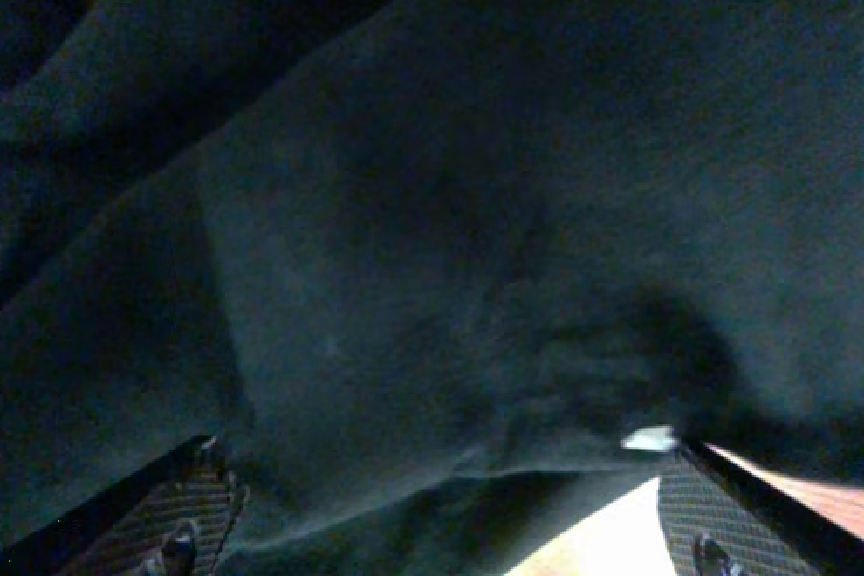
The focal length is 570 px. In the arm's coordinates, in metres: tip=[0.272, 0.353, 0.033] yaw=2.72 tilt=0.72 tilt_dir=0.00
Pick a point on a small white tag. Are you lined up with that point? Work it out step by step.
Small white tag: at (651, 438)
Where the gripper would land if it went straight down: (488, 416)
Error right in the picture ≈ 0.025 m
Error up in the picture ≈ 0.003 m
Picture right, in the arm's axes = (cos(yaw), sin(yaw)) = (cos(2.72), sin(2.72)) = (-0.912, 0.409)
Picture up, in the arm's axes = (-sin(yaw), cos(yaw)) = (-0.409, -0.912)
Move = error right × picture right + error up × picture up = 0.025 × (-0.912, 0.409) + 0.003 × (-0.409, -0.912) = (-0.024, 0.007) m
New position = tip + move = (0.272, 0.353) + (-0.024, 0.007) = (0.248, 0.360) m
Distance to move = √((-0.024)² + 0.007²) = 0.025 m
Lined up (within 0.02 m)? 0.025 ≥ 0.02, so no
